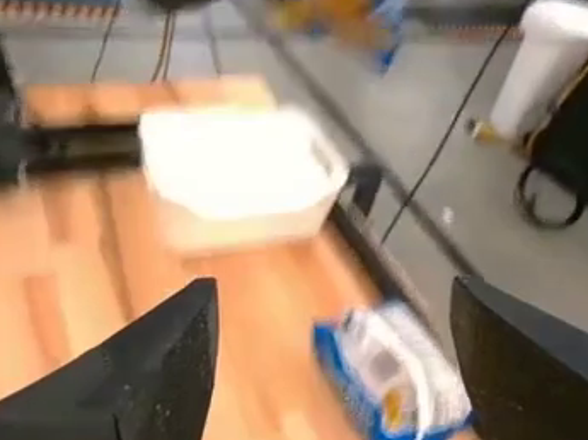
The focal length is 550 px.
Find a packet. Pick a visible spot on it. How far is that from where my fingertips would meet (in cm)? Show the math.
Where the fingertips would meet: at (341, 295), depth ≈ 10.9 cm
Packet: at (389, 370), depth ≈ 45.1 cm
Forward = object depth - fingertip depth = 45.1 - 10.9 = 34.2 cm
Right of the fingertips ≈ 7.3 cm
Down from the fingertips ≈ 12.0 cm
Distance = sqrt(forward^2 + right^2 + down^2) = sqrt(34.2^2 + 7.3^2 + 12.0^2) = 37.0 cm
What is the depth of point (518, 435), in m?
0.081
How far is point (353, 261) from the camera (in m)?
0.595
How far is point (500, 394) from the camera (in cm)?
8.6
